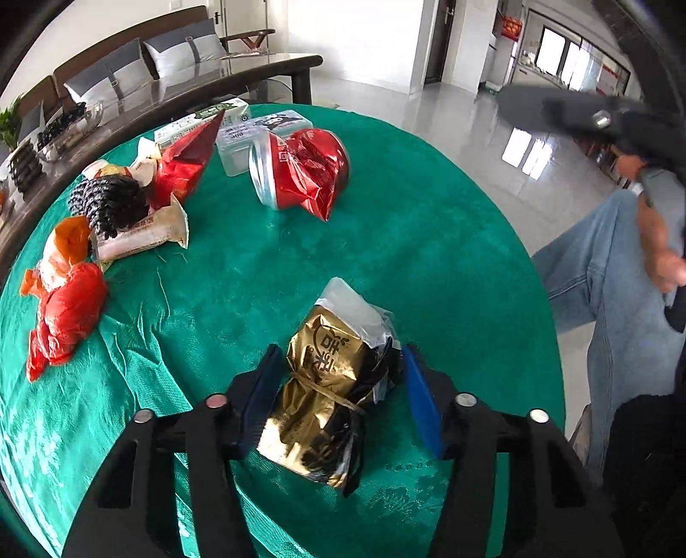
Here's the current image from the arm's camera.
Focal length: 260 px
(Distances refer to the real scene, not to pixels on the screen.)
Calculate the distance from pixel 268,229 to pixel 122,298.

119 millimeters

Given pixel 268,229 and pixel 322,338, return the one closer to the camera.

pixel 322,338

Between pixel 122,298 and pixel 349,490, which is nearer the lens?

pixel 349,490

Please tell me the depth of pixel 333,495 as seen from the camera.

89 millimeters

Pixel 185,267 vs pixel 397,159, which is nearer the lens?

pixel 185,267

